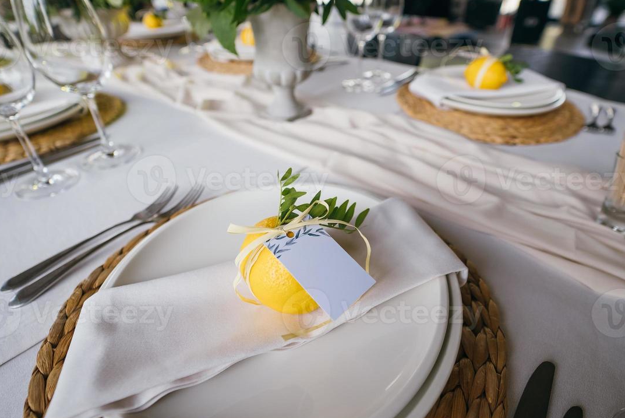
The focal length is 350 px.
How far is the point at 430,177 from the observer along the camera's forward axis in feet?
1.70

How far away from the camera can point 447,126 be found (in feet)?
2.09

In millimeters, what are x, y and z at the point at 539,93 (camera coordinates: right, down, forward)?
(467, -237, 674)

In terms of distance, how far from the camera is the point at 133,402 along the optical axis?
25 cm

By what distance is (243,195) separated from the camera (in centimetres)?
43

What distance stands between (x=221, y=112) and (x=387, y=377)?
66 centimetres

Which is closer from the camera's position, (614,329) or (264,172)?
(614,329)

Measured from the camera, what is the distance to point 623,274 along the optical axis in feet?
1.09

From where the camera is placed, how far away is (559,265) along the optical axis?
1.20ft

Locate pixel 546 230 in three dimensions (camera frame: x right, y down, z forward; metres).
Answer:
(0.29, 0.03, 0.40)

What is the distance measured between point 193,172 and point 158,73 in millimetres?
564

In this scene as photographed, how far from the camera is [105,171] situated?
0.61 meters

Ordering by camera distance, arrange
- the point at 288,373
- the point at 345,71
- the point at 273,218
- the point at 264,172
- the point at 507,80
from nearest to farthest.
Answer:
the point at 288,373 < the point at 273,218 < the point at 264,172 < the point at 507,80 < the point at 345,71

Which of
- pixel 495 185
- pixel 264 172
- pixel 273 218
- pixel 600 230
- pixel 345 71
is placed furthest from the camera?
pixel 345 71

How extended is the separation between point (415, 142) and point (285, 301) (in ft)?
1.36

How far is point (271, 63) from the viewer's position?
69 cm

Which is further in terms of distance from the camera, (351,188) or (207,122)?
(207,122)

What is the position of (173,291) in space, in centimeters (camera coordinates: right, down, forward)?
(-11, 7, 31)

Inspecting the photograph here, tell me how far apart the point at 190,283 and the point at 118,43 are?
1.15 m

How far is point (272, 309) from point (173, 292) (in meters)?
0.08

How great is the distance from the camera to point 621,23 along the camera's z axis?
3937mm

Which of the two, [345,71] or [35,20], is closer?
[35,20]

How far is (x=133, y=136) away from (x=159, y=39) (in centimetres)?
74
